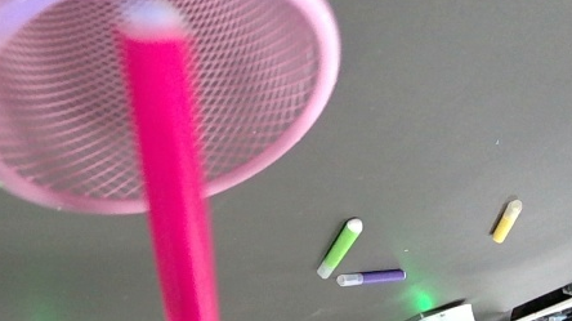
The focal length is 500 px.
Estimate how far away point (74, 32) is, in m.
0.150
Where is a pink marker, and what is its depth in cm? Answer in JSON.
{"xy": [155, 44], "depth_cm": 11.2}
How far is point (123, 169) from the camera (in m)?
0.153
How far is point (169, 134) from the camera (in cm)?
12.0
